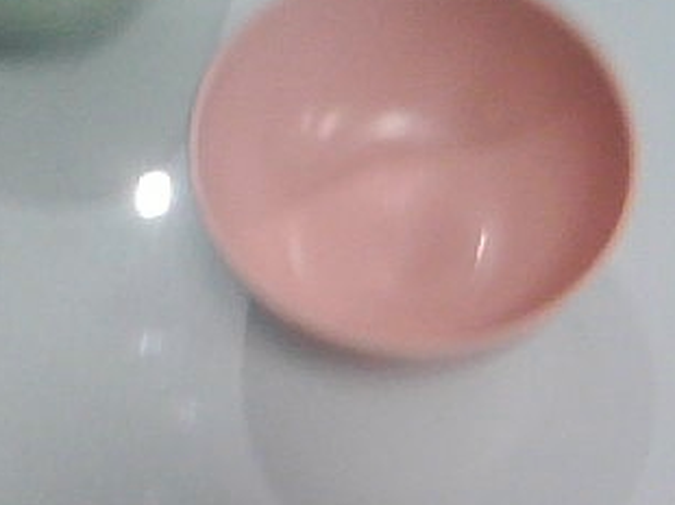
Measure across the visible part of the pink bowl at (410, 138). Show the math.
Real span ≈ 12.9 cm
Edge pixels: (263, 11), (556, 303)
Span in pixels = √((556 - 263)² + (303 - 11)²) = 414 px
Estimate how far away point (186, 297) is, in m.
0.364
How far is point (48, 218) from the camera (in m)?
0.376
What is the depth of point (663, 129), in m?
0.403
